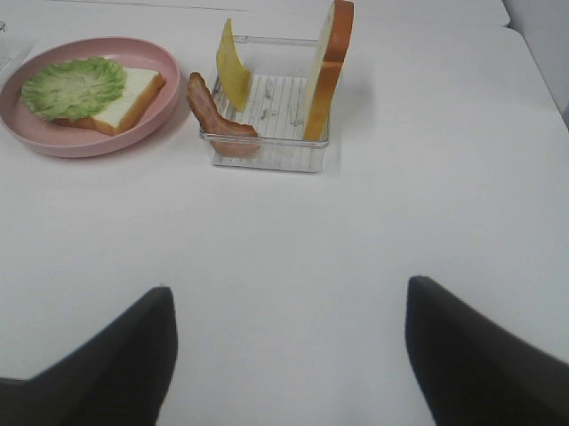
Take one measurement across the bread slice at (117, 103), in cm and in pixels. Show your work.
True span ≈ 11.1 cm
Edge pixels: (87, 128), (159, 72)
Span in the image = √((159 − 87)² + (128 − 72)²) = 91 px
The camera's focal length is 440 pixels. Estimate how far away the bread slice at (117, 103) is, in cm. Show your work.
Depth = focal length × true span / span in the image = 440 × 11.1 / 91 = 53.7 cm
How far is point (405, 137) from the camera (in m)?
0.51
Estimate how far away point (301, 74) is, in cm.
58.2
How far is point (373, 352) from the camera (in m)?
0.35
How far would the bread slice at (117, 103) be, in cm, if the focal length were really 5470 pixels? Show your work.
Depth = focal length × true span / span in the image = 5470 × 11.1 / 91 = 667.2 cm
